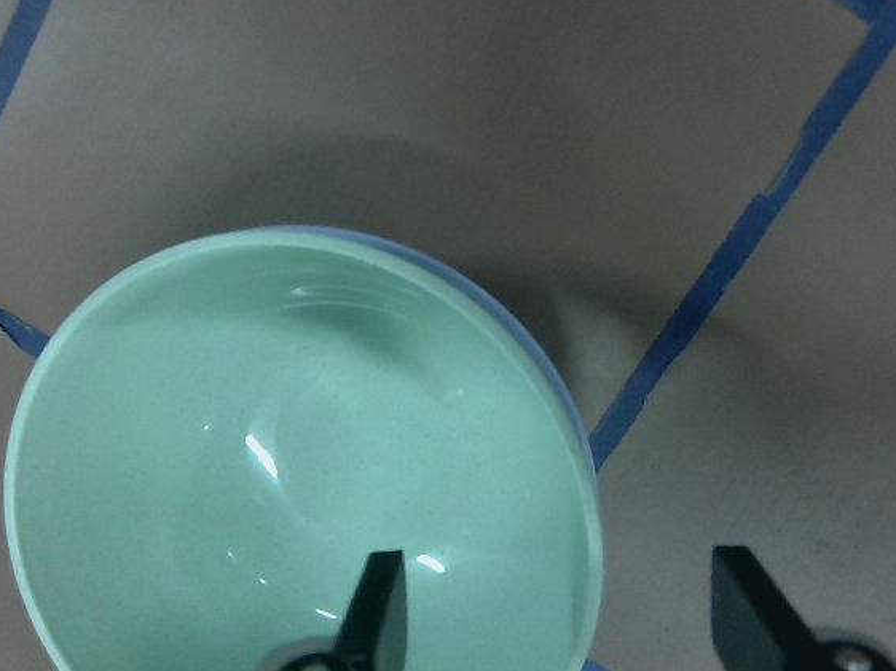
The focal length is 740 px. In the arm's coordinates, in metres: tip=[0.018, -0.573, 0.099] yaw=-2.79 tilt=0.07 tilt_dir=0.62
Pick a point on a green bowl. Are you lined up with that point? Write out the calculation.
Green bowl: pixel (276, 404)
Spot straight below the gripper: (555, 493)
Offset right in the picture ~ -0.092 m
Offset up in the picture ~ 0.019 m
Picture right, in the arm's axes = (cos(yaw), sin(yaw)) = (cos(-2.79), sin(-2.79)) = (-0.939, -0.344)
Picture up, in the arm's axes = (-sin(yaw), cos(yaw)) = (0.344, -0.939)
Move = offset right * picture right + offset up * picture up = -0.092 * (-0.939, -0.344) + 0.019 * (0.344, -0.939) = (0.093, 0.014) m
Goal = tip + move = (0.018, -0.573) + (0.093, 0.014) = (0.111, -0.559) m
Length of the move = sqrt(0.093**2 + 0.014**2) = 0.094 m
Lined up (within 0.02 m)? 0.094 >= 0.02, so no
